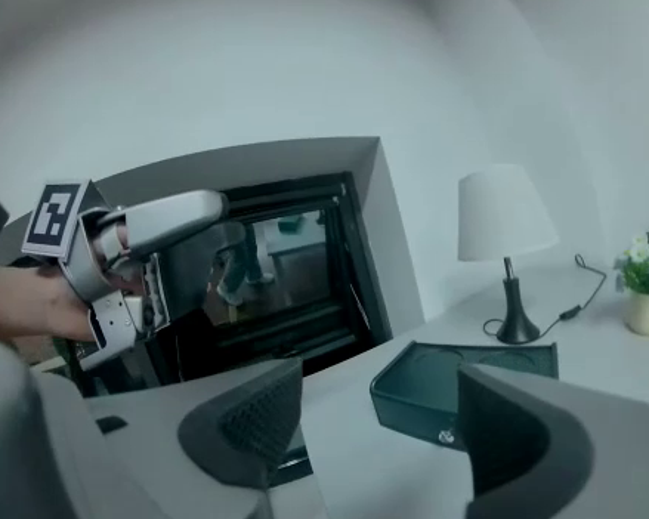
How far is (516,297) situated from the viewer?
341 millimetres

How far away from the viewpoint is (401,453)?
0.224 metres

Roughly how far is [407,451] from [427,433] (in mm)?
37

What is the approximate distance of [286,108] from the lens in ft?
1.868

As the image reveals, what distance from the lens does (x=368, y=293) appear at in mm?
879

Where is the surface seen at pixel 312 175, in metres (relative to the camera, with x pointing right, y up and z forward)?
(-0.054, 0.329, 0.851)

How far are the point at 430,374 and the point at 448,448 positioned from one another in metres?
0.103

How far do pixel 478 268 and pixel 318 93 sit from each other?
2.604ft

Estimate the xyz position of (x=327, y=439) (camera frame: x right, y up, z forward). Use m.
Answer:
(-0.008, -0.277, 0.294)

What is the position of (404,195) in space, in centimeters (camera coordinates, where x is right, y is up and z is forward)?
(23.6, 19.4, 62.2)

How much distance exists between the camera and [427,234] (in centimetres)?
63.0

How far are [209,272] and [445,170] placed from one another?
0.760m

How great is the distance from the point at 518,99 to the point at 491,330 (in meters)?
0.902

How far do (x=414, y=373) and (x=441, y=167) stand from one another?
2.196ft

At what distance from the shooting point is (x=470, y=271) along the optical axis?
0.659 meters

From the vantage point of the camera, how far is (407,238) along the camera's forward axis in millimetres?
615

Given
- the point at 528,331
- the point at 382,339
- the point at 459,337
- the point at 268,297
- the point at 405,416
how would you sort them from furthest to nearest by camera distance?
the point at 268,297, the point at 382,339, the point at 459,337, the point at 528,331, the point at 405,416

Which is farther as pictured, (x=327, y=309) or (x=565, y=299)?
(x=327, y=309)

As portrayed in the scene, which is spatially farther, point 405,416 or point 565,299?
point 565,299

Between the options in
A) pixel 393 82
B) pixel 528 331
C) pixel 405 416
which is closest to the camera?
pixel 405 416

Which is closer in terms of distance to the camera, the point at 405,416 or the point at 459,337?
the point at 405,416

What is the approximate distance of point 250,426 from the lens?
0.061 metres

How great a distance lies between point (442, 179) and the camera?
2.150 feet
